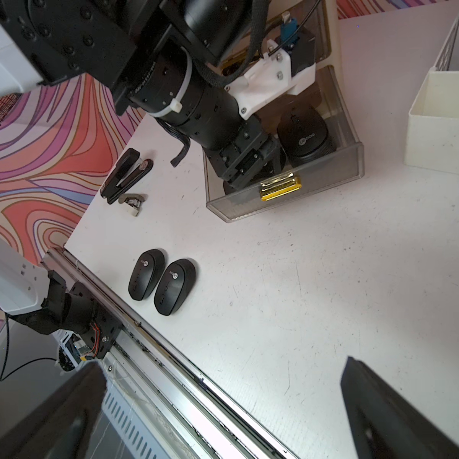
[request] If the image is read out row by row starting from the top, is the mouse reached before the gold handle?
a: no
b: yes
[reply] a
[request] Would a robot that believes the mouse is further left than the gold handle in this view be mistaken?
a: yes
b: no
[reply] b
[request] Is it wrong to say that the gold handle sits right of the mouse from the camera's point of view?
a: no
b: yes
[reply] a
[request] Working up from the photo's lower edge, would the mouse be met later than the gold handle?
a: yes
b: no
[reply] b
